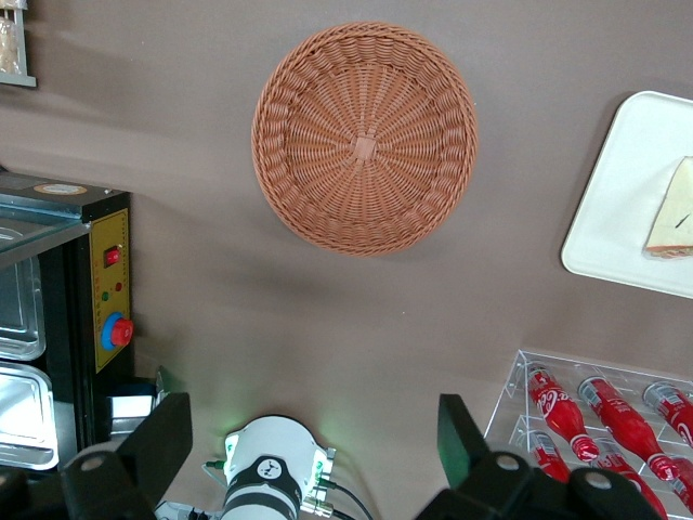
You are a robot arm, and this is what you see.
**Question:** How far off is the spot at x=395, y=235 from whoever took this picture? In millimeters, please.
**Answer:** 598 mm

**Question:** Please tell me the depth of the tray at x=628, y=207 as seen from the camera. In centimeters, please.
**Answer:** 61.2 cm

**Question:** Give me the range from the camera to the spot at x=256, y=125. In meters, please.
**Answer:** 0.538 m

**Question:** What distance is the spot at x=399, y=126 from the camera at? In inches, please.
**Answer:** 22.7 in

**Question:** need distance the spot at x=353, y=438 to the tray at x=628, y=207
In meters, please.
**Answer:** 0.584 m

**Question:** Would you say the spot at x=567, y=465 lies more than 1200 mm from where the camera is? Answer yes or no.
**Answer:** no

